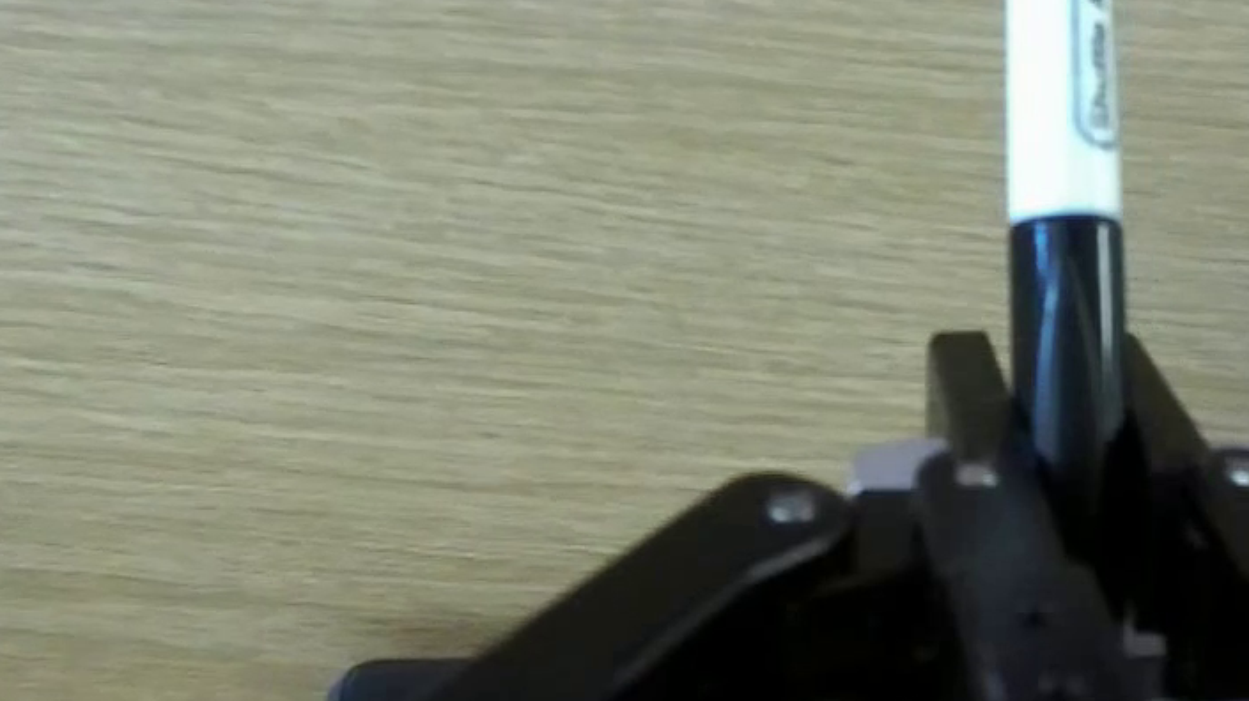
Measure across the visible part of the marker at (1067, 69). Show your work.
True size ≈ 1.2 cm
Edges: (1008, 71), (1117, 69)
Size in the image = sqrt((1117 - 1008)^2 + (71 - 69)^2) = 109 px
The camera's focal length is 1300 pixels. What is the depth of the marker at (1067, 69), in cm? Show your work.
Distance = focal length * true size / size in the image = 1300 * 1.2 / 109 = 14.3 cm
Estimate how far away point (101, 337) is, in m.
0.236
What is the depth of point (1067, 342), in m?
0.138
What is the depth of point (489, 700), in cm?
9.4
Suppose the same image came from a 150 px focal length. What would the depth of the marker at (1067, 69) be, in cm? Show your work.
Distance = focal length * true size / size in the image = 150 * 1.2 / 109 = 1.7 cm
